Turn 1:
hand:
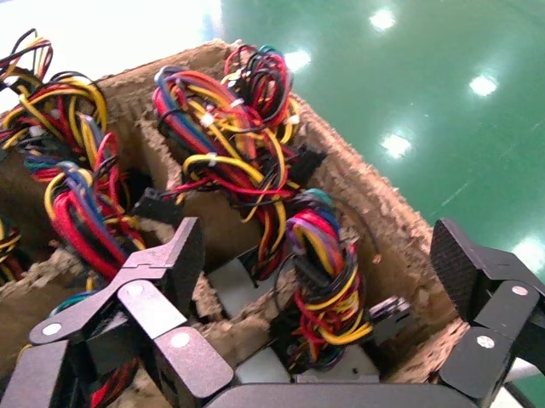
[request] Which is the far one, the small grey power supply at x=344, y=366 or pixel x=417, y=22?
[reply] Pixel x=417, y=22
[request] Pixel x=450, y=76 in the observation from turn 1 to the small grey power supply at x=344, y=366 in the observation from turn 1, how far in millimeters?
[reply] 1674 mm
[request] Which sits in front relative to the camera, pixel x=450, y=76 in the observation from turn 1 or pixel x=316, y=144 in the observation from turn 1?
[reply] Pixel x=316, y=144 in the observation from turn 1
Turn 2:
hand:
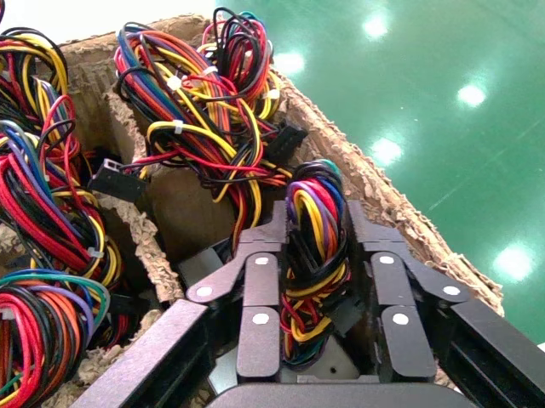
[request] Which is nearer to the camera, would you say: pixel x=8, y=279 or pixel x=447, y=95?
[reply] Pixel x=8, y=279
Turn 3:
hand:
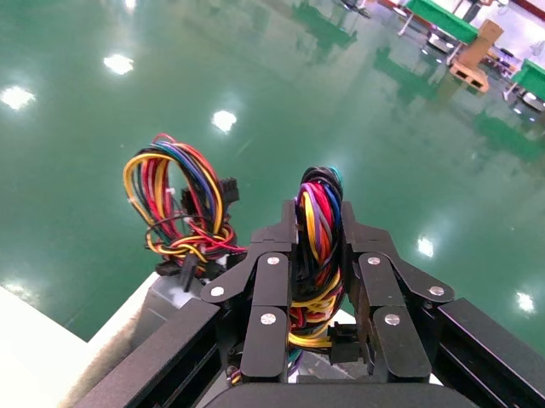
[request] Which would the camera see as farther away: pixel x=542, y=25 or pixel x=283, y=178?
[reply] Pixel x=542, y=25
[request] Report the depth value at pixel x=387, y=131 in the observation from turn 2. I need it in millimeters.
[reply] 1432 mm
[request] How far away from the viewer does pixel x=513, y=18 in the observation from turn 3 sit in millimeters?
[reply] 4873 mm
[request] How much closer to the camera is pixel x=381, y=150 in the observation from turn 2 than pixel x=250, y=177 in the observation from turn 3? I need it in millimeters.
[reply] 489 mm
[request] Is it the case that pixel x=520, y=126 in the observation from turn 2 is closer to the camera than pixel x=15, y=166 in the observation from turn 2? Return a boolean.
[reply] False
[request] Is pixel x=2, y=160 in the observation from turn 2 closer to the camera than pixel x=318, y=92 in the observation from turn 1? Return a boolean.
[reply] True
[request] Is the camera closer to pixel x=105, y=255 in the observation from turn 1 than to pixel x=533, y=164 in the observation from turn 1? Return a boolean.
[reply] True
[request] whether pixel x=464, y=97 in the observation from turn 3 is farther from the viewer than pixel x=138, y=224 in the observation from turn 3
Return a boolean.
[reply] True
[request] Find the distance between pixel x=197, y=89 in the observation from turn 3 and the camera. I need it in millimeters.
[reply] 2176 mm
